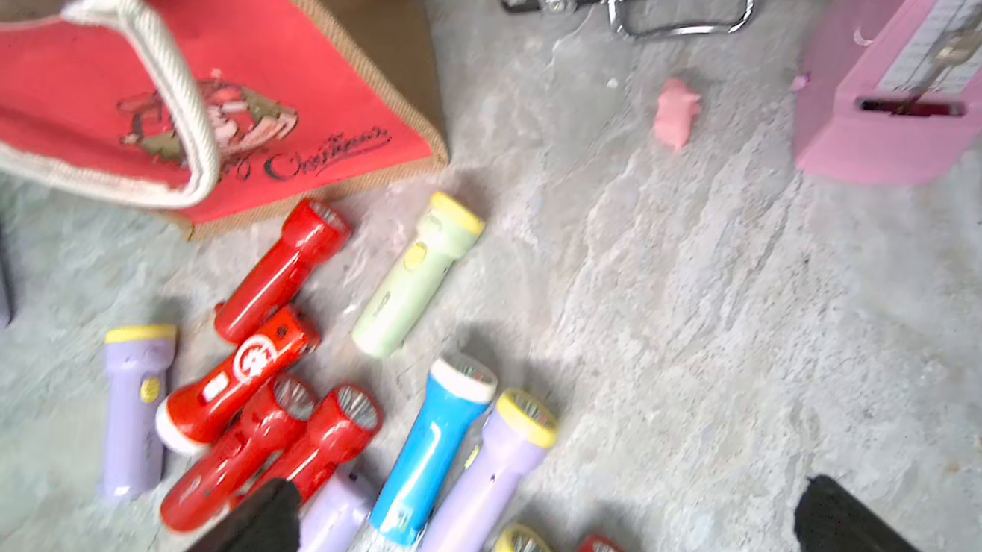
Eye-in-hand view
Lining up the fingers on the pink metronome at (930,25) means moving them 7.6 inches to the right and 2.3 inches up.
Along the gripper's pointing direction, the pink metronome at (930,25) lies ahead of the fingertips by 8.0 inches.
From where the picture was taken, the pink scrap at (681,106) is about 14.4 inches away.
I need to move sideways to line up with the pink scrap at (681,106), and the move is 4.1 inches to the right.
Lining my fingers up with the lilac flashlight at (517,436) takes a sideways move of 0.5 inches to the left.
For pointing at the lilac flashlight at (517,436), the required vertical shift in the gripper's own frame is down.
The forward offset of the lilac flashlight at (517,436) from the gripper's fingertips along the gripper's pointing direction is 6.6 inches.
